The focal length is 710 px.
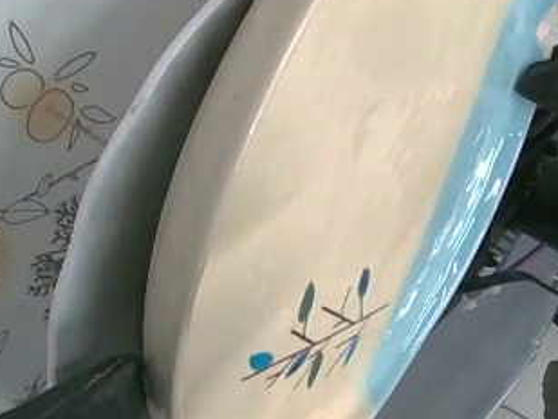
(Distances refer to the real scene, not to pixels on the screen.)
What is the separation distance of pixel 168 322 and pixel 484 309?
49.8cm

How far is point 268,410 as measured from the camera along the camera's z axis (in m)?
0.206

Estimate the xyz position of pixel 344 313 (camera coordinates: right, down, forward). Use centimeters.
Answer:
(2.1, 3.3, 22.4)

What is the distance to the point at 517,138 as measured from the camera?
11.37 inches

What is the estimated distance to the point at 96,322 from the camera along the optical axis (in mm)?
148

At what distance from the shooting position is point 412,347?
0.957ft

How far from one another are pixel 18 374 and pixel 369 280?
0.108 metres

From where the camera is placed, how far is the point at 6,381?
194 mm

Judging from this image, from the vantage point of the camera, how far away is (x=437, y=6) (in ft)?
0.605

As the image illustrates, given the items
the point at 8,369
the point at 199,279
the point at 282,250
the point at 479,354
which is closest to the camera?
the point at 199,279

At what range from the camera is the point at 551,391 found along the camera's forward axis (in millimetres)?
136

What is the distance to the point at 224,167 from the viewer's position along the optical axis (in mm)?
132

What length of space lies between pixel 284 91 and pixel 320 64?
0.012 metres

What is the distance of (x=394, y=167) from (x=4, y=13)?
0.108 meters

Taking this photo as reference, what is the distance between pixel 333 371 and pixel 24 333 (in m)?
0.101

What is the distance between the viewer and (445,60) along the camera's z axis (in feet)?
0.672

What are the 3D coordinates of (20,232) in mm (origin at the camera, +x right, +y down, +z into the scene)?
(-61, 6, 176)

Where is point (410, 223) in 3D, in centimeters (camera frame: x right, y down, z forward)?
(4.5, 0.5, 23.8)

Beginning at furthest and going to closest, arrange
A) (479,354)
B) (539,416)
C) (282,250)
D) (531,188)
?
(539,416), (479,354), (531,188), (282,250)

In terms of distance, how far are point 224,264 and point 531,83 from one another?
17.2 centimetres

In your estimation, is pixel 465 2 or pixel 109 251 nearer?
pixel 109 251

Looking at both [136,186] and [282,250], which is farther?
[282,250]

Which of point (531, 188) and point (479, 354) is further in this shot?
point (479, 354)
